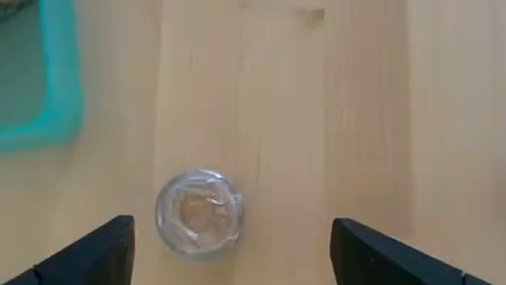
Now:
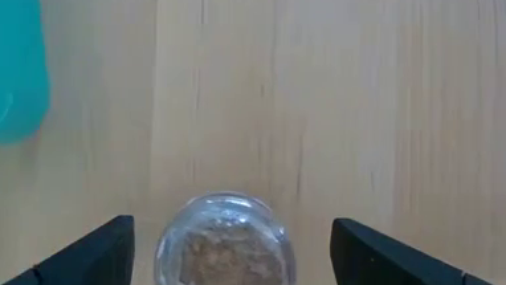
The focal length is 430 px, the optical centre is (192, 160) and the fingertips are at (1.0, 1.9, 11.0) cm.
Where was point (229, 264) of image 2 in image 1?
[203, 207]
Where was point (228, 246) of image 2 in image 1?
[202, 197]
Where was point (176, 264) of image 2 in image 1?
[169, 208]
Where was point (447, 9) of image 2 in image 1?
[356, 54]
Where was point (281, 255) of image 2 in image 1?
[235, 206]
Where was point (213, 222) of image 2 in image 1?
[193, 182]
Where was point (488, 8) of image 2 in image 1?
[384, 53]
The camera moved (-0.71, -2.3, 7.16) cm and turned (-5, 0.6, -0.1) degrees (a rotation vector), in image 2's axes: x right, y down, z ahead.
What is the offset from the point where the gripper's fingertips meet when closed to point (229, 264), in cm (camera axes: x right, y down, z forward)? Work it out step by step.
In image 1: (203, 207)
Lens distortion: small
Without the rotation = (203, 207) rotated by (5, -0.6, 0.1) degrees = (198, 169)
Disparity in y = 169 − 264 = -95 px
Pixels from centre = 169 − 160 = 9 px
Depth = (focal length × move down − pixels from centre × move ahead) ÷ disparity = (430 × (-2.3) − 9 × 7.16) ÷ (-95) = (-989 − 64.44) ÷ (-95) = -1053.44 ÷ (-95) = 11.1 cm
Right of the camera = (x − centre x) × depth ÷ focal length = (229 − 192) × 11.1 ÷ 430 = 1.0 cm
Down from the camera = (y − centre y) × depth ÷ focal length = (264 − 160) × 11.1 ÷ 430 = 2.7 cm
From the fingertips = (right, down, depth) − fingertips = (1.0, 2.7, 11.1) − (1.0, 1.9, 11.0) = (0.0, 0.8, 0.1) cm
Between the fingers? yes
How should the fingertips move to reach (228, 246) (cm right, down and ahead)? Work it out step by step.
In image 1: (202, 197)
Lens distortion: small
Without the rotation = (202, 197) rotated by (5, -0.6, 0.1) degrees = (197, 159)
Disparity in y = 159 − 246 = -87 px
Pixels from centre = 159 − 160 = -1 px
Depth = (focal length × move down − pixels from centre × move ahead) ÷ disparity = (430 × (-2.3) − (-1) × 7.16) ÷ (-87) = (-989 − (-7.16)) ÷ (-87) = -981.84 ÷ (-87) = 11.3 cm
Right of the camera = (x − centre x) × depth ÷ focal length = (228 − 192) × 11.3 ÷ 430 = 0.9 cm
Down from the camera = (y − centre y) × depth ÷ focal length = (246 − 160) × 11.3 ÷ 430 = 2.3 cm
From the fingertips = (right, down, depth) − fingertips = (0.9, 2.3, 11.3) − (1.0, 1.9, 11.0) = (-0.1, 0.4, 0.3) cm
Between the fingers? yes
